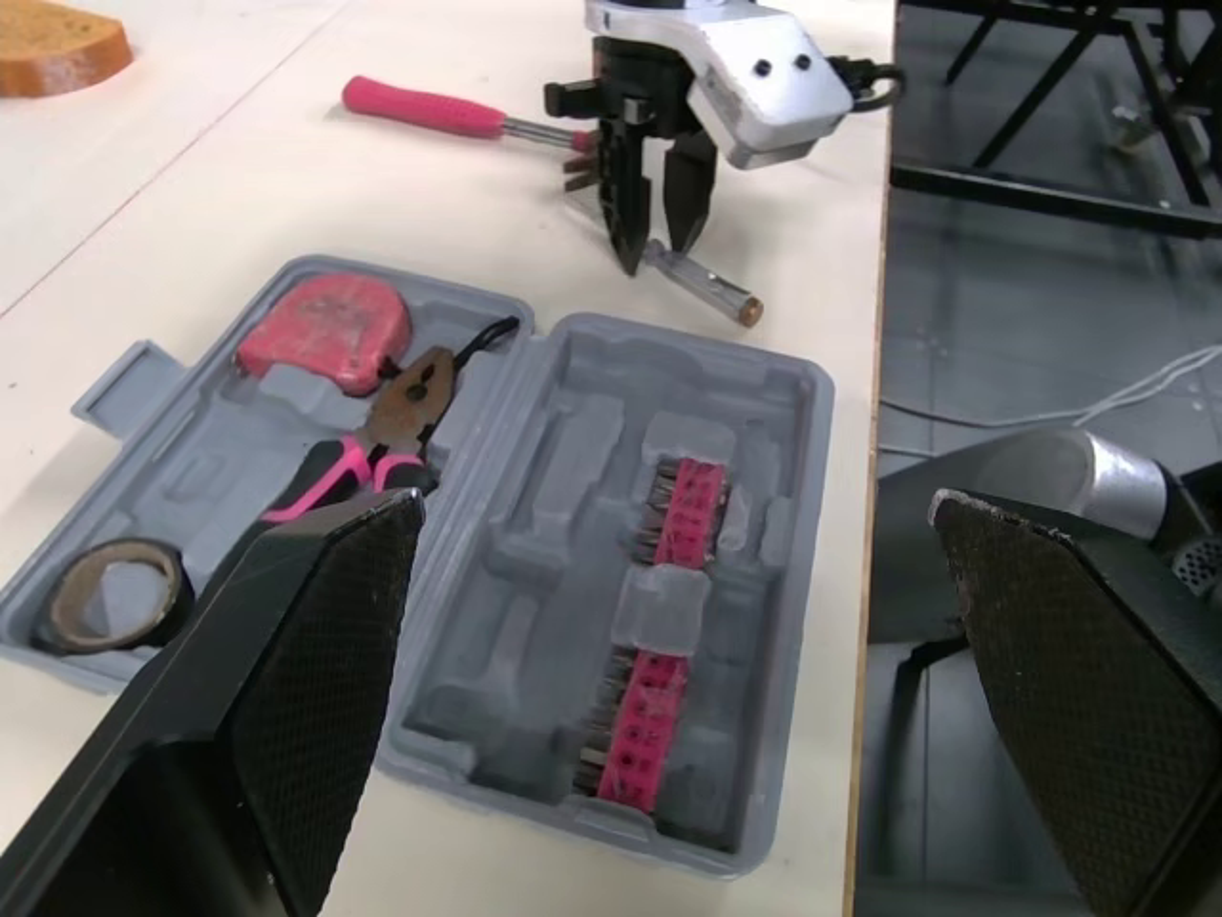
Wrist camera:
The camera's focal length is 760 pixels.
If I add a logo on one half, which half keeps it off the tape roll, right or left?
Right.
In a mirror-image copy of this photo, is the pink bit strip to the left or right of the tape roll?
Left.
